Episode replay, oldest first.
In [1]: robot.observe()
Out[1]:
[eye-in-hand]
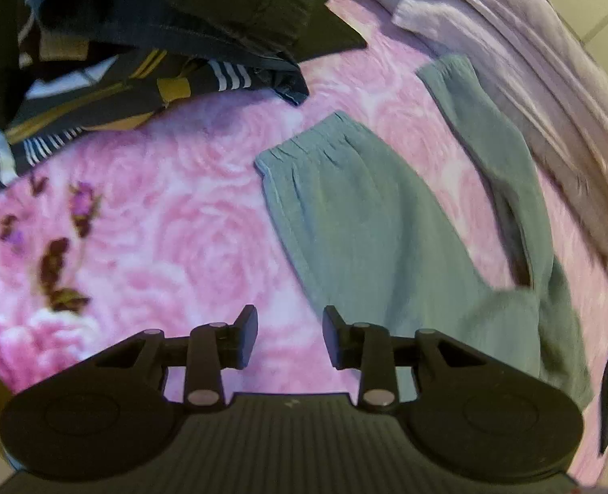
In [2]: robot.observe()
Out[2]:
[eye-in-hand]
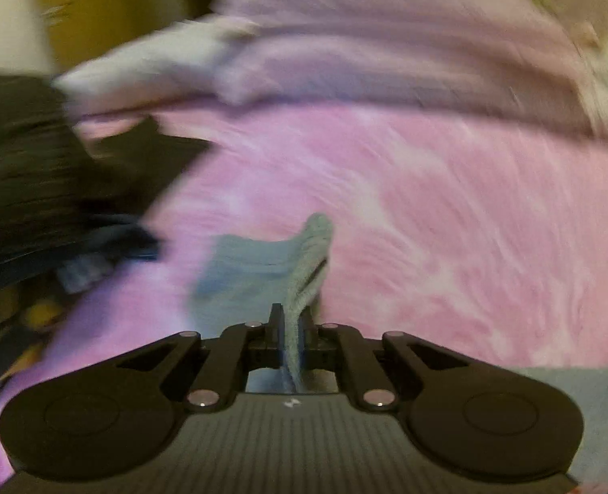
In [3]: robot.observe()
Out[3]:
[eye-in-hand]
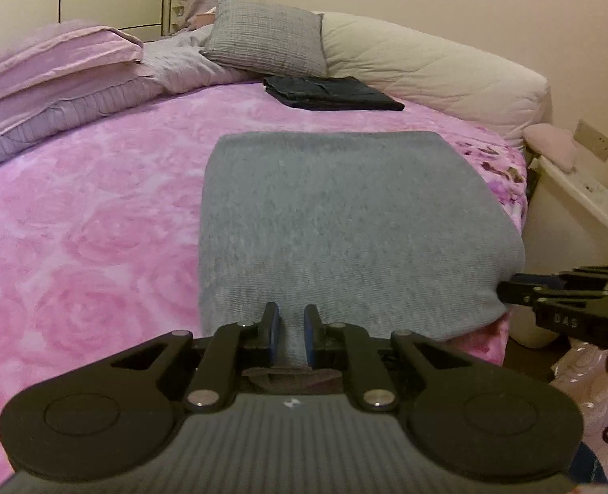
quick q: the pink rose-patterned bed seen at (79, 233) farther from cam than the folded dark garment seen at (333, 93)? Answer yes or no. no
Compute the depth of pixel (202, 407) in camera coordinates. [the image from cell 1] roughly 5.9 cm
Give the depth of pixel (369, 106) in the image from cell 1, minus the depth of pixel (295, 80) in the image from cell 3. -43.2 cm
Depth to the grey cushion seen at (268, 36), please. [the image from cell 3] roughly 80.8 cm
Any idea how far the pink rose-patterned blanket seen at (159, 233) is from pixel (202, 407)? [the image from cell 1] roughly 21.6 cm
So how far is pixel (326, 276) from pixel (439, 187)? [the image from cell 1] roughly 20.2 cm
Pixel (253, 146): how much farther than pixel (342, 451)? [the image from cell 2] roughly 33.5 cm
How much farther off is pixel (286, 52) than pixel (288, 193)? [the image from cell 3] roughly 57.7 cm
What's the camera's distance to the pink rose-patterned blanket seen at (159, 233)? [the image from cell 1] roughly 24.3 cm
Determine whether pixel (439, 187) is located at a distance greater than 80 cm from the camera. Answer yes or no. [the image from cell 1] no
